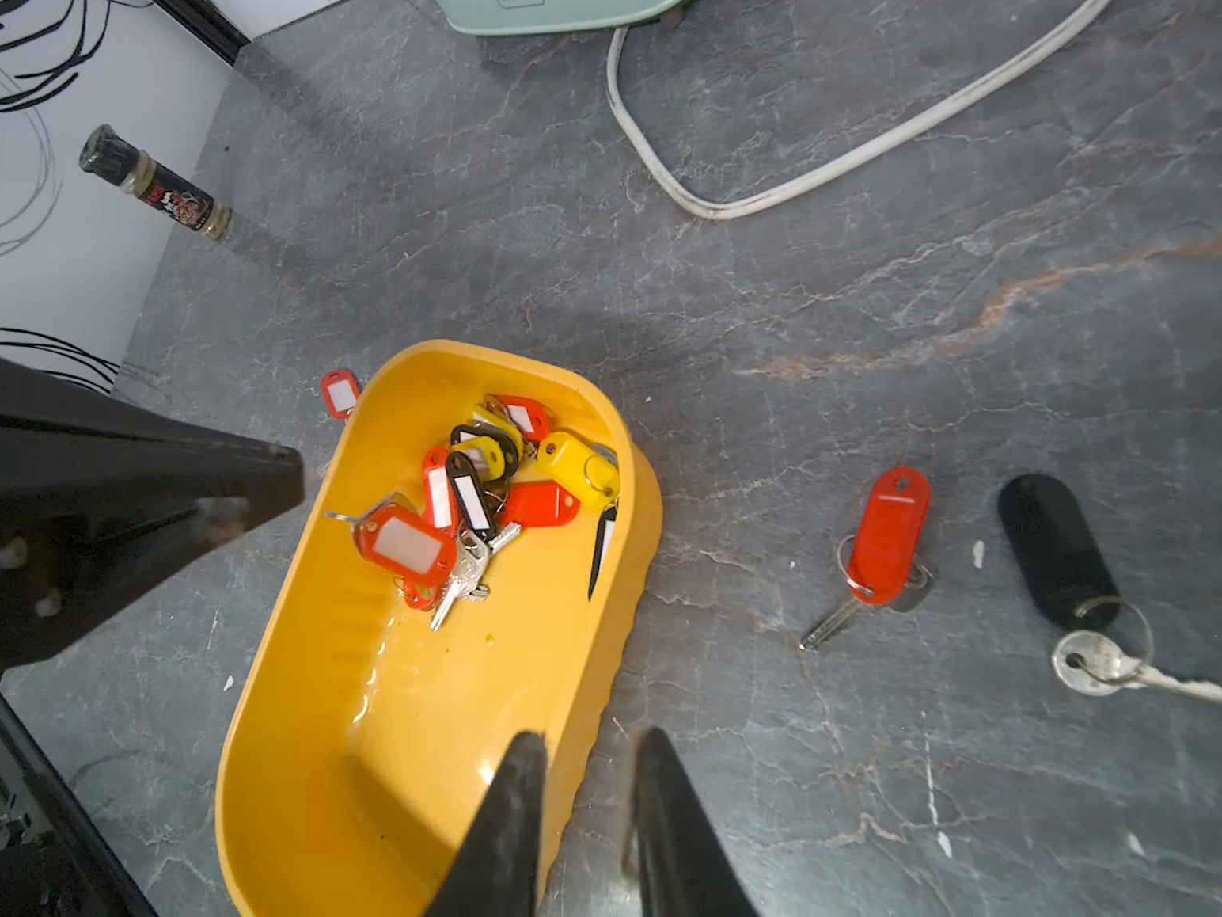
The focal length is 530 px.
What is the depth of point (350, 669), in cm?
29.7
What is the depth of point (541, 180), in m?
0.339
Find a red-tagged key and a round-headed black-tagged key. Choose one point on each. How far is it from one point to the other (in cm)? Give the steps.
Red-tagged key: pixel (881, 562), depth ~ 19.0 cm
Round-headed black-tagged key: pixel (1065, 572), depth ~ 17.2 cm
Gap in the image plane ~ 5.0 cm
Depth gap = 19.0 - 17.2 = 1.8 cm
Straight-line distance = sqrt(gap in the image plane**2 + depth gap**2) = sqrt(5.0**2 + 1.8**2) = 5.3 cm
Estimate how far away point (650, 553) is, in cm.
22.5
